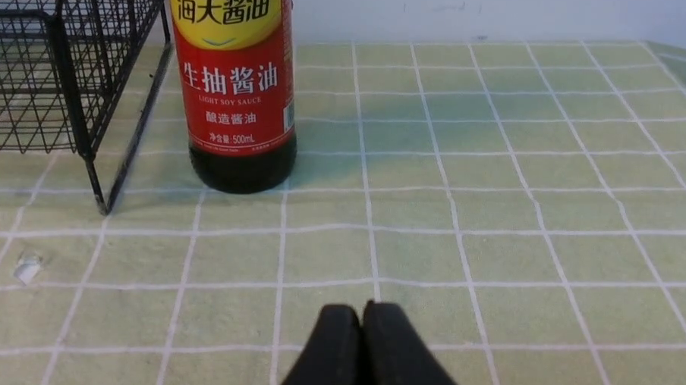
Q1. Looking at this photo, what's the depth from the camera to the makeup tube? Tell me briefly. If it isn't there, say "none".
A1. none

